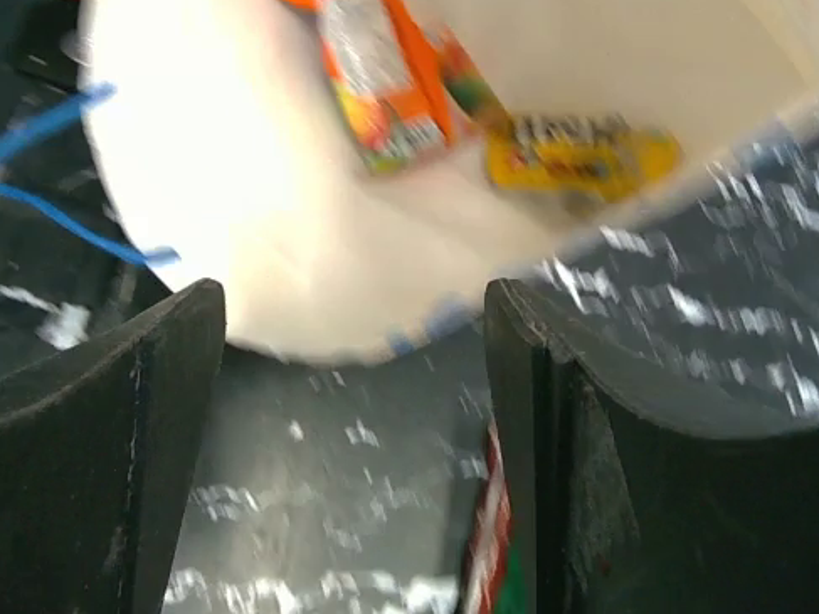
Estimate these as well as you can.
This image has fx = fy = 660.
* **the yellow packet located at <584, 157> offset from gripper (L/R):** 133 mm right.
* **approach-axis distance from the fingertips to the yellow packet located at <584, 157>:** 209 mm.
